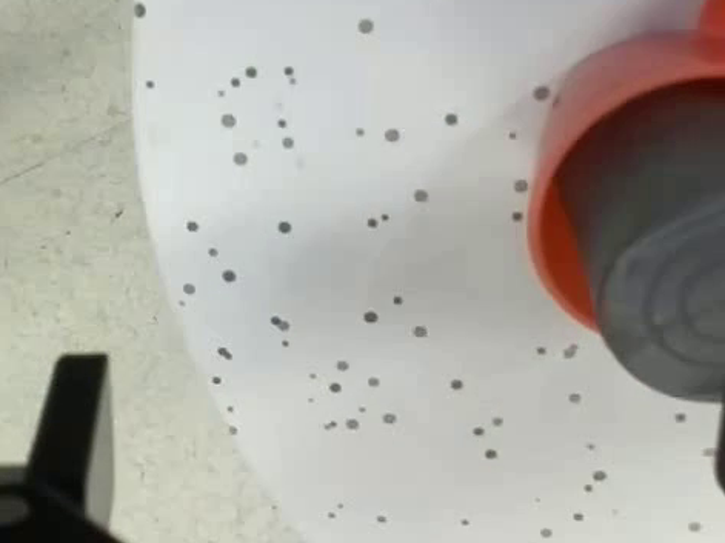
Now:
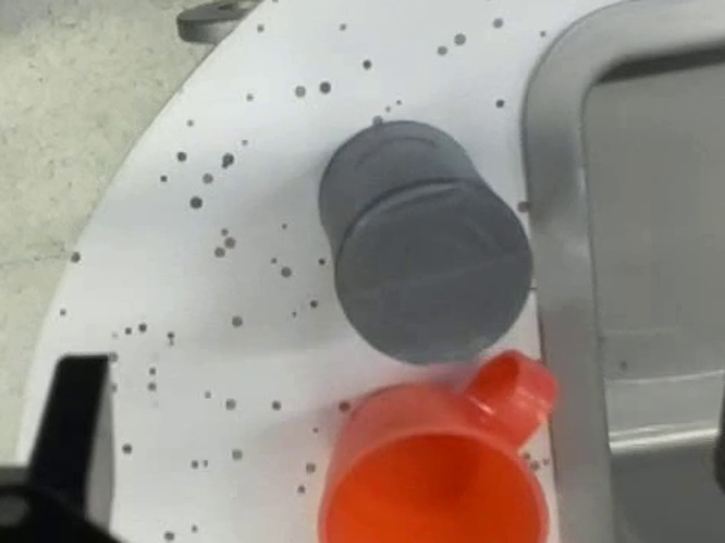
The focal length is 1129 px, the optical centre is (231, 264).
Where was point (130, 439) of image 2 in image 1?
[284, 219]
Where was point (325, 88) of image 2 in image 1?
out of view
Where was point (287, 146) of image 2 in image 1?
out of view
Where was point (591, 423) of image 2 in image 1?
out of view
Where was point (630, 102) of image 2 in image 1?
out of view
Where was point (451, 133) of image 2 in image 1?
out of view
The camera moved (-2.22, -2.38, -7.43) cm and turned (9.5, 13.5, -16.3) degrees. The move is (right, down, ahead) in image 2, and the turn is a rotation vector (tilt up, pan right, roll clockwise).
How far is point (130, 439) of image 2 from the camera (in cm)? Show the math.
Same point in image 1: (284, 219)
Lens distortion: small
Without the rotation = (284, 219) rotated by (-9.5, -13.5, 16.3) degrees = (2, 385)
Disparity in x = 2 - 130 = -128 px
Pixels from centre = 2 - 231 = -229 px
Depth = (focal length × move right - pixels from centre × move ahead) / disparity = (1129 × (-2.22) - (-229) × (-7.43)) / (-128) = (-2506.38 - 1701.47) / (-128) = -4207.85 / (-128) = 32.9 cm
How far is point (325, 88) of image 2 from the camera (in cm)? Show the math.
Same point in image 1: out of view, so can't triangulate
Estimated depth ≈ 29.2 cm
